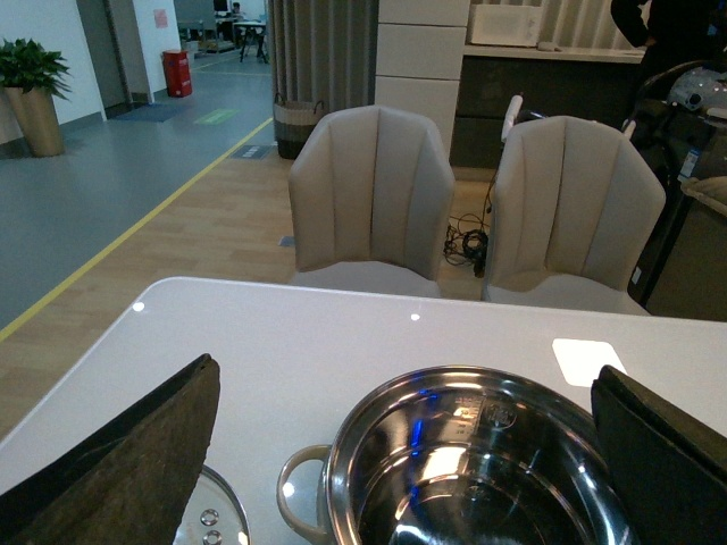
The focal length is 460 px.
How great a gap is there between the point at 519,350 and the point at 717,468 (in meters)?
0.632

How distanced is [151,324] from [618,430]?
0.711 metres

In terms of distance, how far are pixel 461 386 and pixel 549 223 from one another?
3.636 feet

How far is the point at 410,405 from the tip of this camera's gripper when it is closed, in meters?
0.311

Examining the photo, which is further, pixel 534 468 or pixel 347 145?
pixel 347 145

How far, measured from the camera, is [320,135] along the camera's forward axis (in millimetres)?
1323

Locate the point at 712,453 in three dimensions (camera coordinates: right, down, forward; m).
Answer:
(0.056, 0.028, 0.072)

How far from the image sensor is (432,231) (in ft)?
4.316

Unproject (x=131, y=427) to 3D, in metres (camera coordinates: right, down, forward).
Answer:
(-0.038, 0.024, 0.074)

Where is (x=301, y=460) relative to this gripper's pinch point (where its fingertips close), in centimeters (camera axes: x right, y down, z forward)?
(-5.6, 12.0, 25.2)

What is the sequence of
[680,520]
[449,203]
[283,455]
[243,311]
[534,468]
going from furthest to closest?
[449,203], [243,311], [283,455], [534,468], [680,520]

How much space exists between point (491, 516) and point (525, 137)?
3.657ft

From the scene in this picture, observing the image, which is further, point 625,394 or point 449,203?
point 449,203

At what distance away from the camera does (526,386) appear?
0.401m

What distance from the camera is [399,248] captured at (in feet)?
4.733

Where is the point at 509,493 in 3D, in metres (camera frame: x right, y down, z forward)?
(0.135, 0.196, 0.412)

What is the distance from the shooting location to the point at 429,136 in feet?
4.203

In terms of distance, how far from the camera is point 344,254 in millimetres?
1487

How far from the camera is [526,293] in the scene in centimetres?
133.8

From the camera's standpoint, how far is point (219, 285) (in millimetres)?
791

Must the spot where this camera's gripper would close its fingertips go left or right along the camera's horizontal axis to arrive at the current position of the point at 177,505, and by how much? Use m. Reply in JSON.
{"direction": "left", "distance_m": 0.043}

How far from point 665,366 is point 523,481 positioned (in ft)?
1.273

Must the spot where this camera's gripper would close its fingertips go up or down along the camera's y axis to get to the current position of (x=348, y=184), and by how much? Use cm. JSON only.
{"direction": "up", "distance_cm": 31.1}

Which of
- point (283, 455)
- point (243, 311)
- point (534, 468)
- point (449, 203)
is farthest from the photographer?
point (449, 203)

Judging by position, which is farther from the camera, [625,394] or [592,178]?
[592,178]

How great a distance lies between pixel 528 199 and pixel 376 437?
1.113 metres

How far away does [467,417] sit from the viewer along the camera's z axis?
413mm
